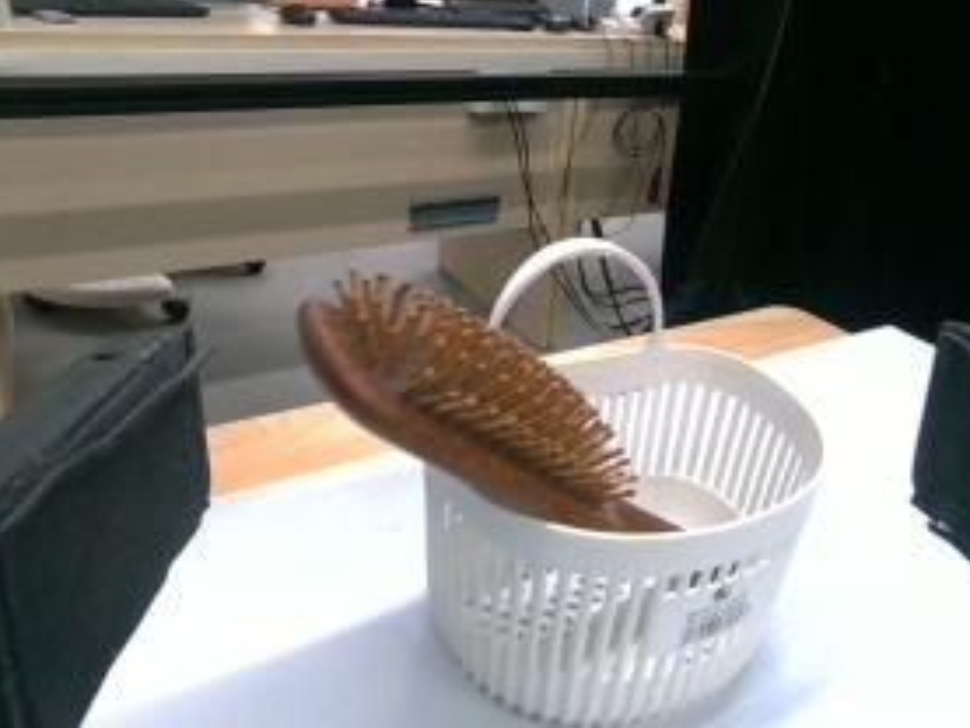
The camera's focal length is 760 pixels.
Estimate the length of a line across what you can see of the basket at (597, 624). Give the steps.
True size ≈ 17.2 cm
Edge pixels: (459, 663), (799, 410)
Size in the image = sqrt((799 - 459)^2 + (663 - 410)^2) = 424 px
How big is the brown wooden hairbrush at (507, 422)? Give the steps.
True size ≈ 12.4 cm
Edge pixels: (303, 305), (631, 493)
Size in the image = sqrt((631 - 303)^2 + (493 - 305)^2) = 378 px
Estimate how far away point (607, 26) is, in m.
1.718
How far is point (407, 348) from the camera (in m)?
0.224
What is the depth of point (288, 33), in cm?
130.8
